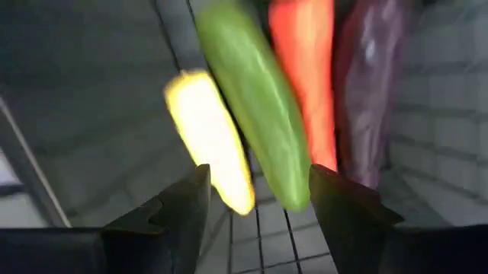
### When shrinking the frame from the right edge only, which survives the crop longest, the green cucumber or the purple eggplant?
the green cucumber

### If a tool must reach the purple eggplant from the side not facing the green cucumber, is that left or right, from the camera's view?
right

